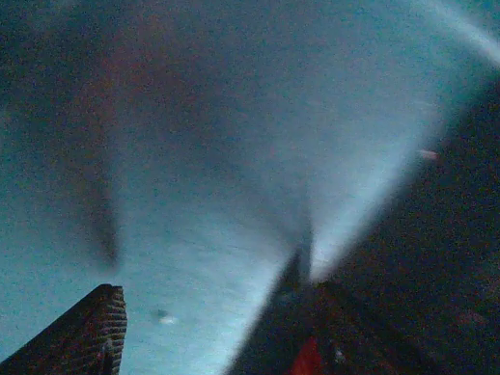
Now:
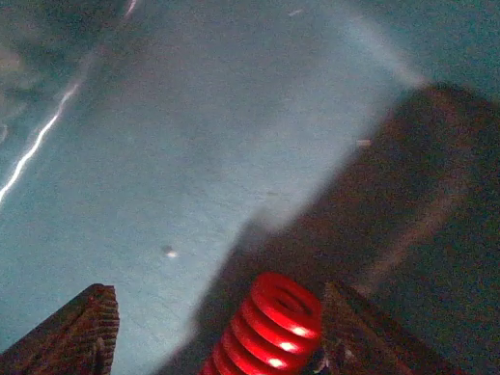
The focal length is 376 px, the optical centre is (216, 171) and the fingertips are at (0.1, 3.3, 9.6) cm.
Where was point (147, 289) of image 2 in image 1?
[140, 365]
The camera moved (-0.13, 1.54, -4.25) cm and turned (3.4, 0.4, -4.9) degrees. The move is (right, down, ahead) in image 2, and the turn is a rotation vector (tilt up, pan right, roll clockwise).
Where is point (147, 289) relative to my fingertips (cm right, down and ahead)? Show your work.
Match in image 1: (140, 365)
Lens distortion: small
Corrected for the turn = (140, 365) rotated by (-3.4, -0.4, 4.9) degrees = (117, 387)
Disparity in y = 387 − 289 = 98 px
Pixels from centre = 387 − 171 = 216 px
Depth = (focal length × move down − pixels from centre × move ahead) ÷ disparity = (376 × 1.54 − 216 × (-4.25)) ÷ 98 = (579.04 − (-918)) ÷ 98 = 1497.04 ÷ 98 = 15.3 cm
Right of the camera = (x − centre x) × depth ÷ focal length = (147 − 216) × 15.3 ÷ 376 = -2.8 cm
Down from the camera = (y − centre y) × depth ÷ focal length = (289 − 171) × 15.3 ÷ 376 = 4.8 cm
Offset = (right, down, depth) − fingertips = (-2.8, 4.8, 15.3) − (0.1, 3.3, 9.6) = (-2.9, 1.5, 5.7) cm
If I closed now, would that point be between the fingertips? no
